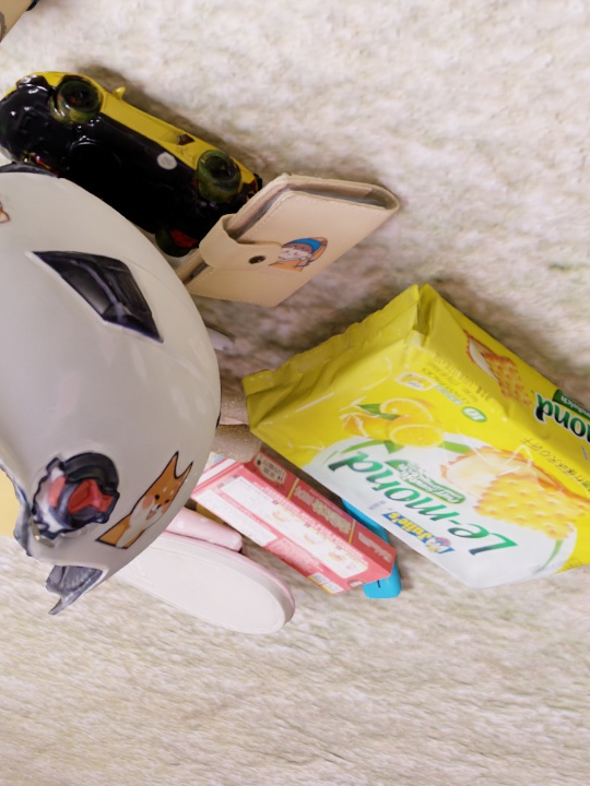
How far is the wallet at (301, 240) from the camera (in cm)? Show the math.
Endpoints: (205, 297), (356, 182)
Actual size ≈ 10.7 cm
Apparent size = √((356 − 205)² + (297 − 182)²) = 190 px
Focal length ≈ 1000 px
Depth = focal length × actual size / apparent size = 1000 × 10.7 / 190 = 56.3 cm
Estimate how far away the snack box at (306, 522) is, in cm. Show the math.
Endpoints: (210, 456), (388, 577)
Actual size ≈ 17.0 cm
Apparent size = √((388 − 210)² + (577 − 456)²) = 215 px
Depth = focal length × actual size / apparent size = 1000 × 17.0 / 215 = 79.1 cm
